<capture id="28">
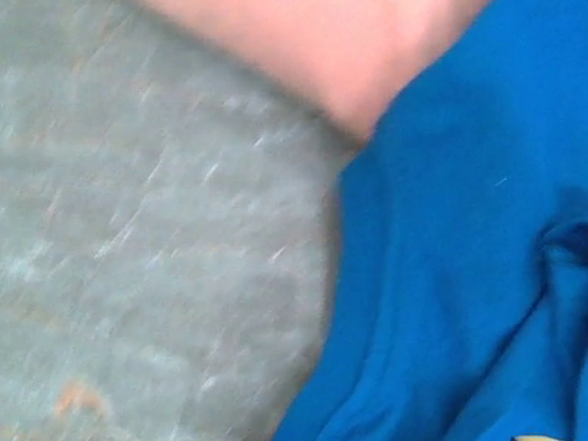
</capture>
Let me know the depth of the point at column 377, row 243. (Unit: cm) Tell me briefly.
It's 20.1 cm away.
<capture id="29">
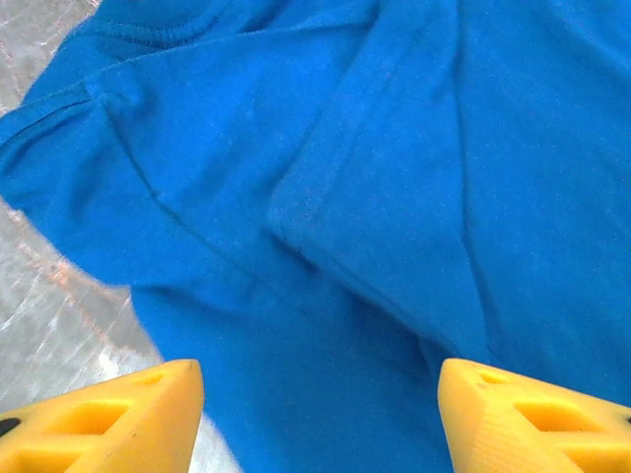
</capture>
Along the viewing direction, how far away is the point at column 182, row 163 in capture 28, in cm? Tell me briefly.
22.4 cm.
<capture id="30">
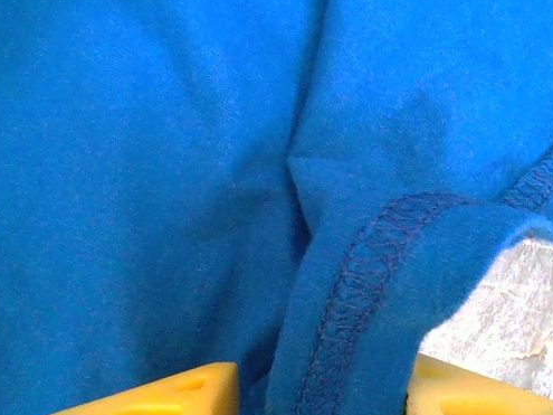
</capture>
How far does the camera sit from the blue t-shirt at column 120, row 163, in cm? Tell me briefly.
It's roughly 9.7 cm from the lens.
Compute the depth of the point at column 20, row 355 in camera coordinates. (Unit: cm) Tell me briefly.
Estimated at 9.6 cm.
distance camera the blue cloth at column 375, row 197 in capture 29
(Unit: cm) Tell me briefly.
About 16.4 cm.
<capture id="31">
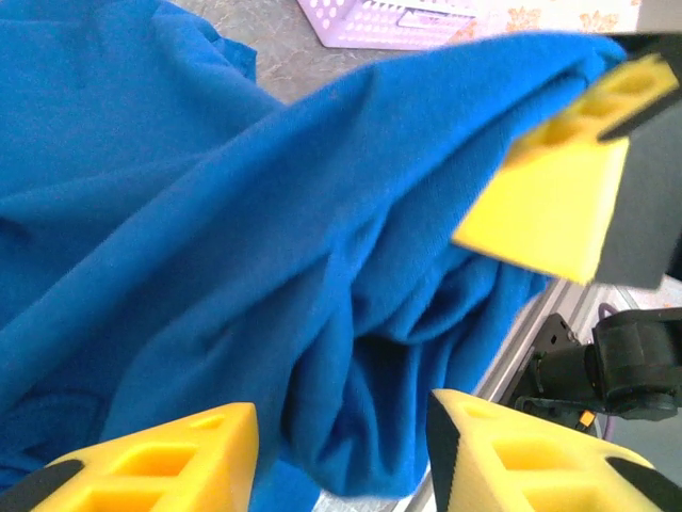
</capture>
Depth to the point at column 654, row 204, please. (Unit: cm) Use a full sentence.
The camera is 9.7 cm from the point at column 654, row 204.
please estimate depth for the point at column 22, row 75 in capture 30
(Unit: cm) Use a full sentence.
The camera is 9.3 cm from the point at column 22, row 75 in capture 30.
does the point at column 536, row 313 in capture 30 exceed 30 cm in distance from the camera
No.
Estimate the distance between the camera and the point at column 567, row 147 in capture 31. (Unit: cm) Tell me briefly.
9.1 cm or so.
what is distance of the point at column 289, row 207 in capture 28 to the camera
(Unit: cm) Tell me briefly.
That's 22.4 cm.
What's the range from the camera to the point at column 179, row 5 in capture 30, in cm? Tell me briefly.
About 9.5 cm from the camera.
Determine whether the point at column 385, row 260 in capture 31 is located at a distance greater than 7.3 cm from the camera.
Yes.
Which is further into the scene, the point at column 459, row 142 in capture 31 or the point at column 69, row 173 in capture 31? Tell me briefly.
The point at column 69, row 173 in capture 31 is further.
